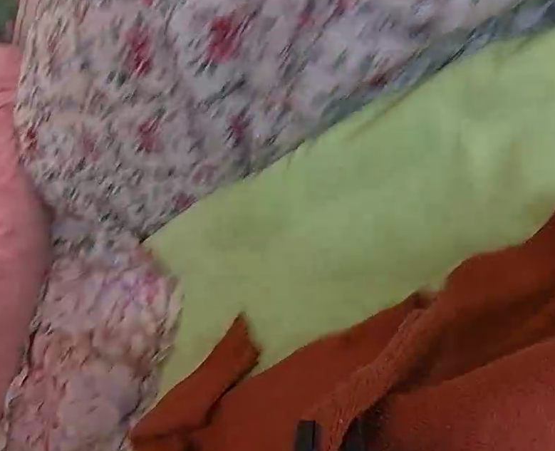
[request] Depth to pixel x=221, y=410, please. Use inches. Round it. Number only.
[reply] 14
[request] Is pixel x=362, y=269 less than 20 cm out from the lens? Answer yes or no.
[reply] no
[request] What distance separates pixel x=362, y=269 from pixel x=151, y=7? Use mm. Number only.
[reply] 258
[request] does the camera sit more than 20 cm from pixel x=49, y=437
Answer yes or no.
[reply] yes
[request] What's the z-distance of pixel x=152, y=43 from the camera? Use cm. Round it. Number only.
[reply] 33
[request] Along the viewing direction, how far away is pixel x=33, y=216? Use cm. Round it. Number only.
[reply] 59
